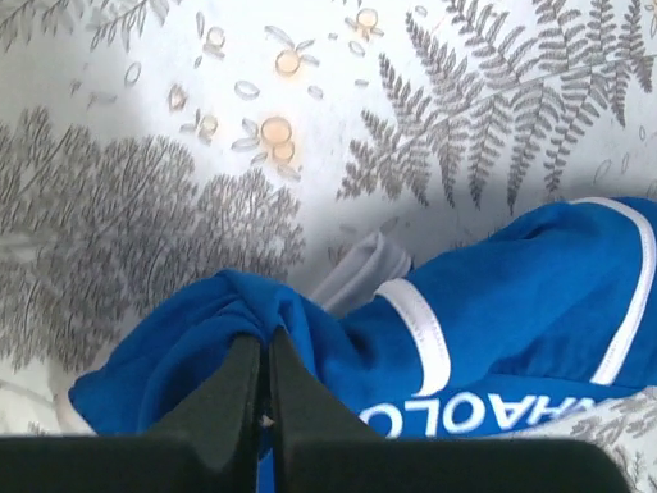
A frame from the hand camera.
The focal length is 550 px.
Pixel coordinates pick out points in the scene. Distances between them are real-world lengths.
direct distance the point at column 465, row 334–the point at column 106, row 237	12 cm
lens-to-point at column 106, row 237 distance	18 cm
the point at column 465, row 334 depth value	18 cm
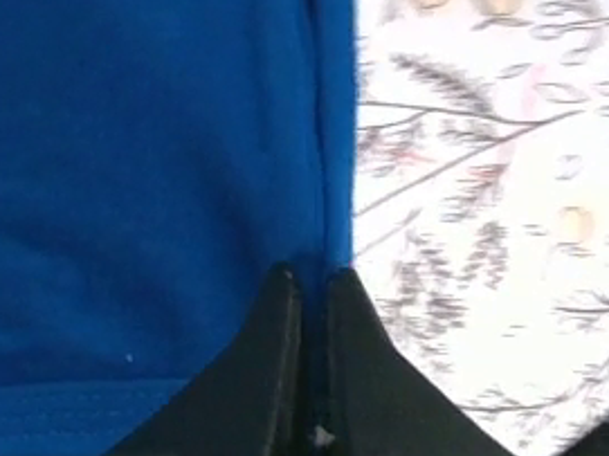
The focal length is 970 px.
direct distance the point at column 565, row 248–the point at column 455, row 73	5 cm
lens-to-point at column 565, row 248 distance	22 cm
the point at column 133, row 243 depth value	18 cm
